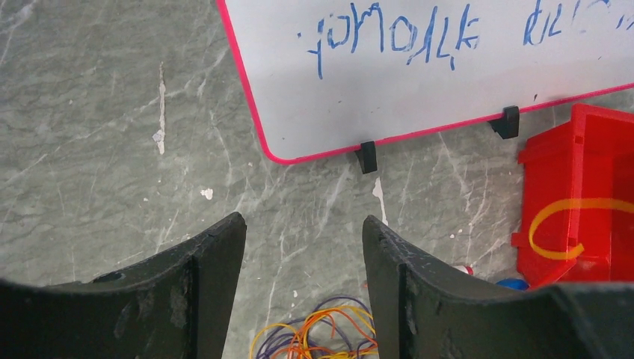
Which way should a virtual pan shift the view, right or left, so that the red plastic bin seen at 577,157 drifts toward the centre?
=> Right.
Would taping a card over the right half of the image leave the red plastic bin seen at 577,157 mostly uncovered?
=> No.
